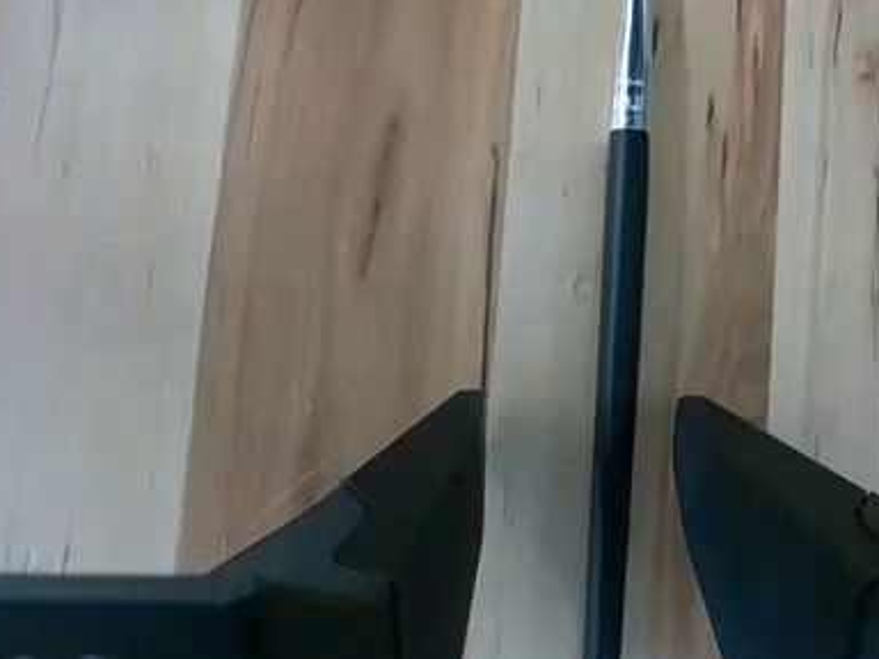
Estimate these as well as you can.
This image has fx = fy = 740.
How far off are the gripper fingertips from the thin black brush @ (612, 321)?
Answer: 1.7 cm.
